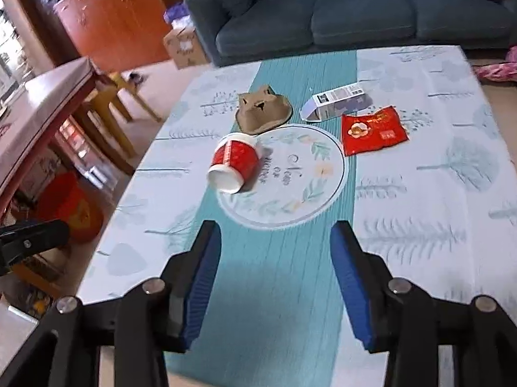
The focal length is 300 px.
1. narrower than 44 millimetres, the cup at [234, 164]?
No.
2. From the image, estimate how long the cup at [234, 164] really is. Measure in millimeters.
About 93 millimetres.
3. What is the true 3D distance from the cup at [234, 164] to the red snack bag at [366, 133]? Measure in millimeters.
About 202 millimetres.
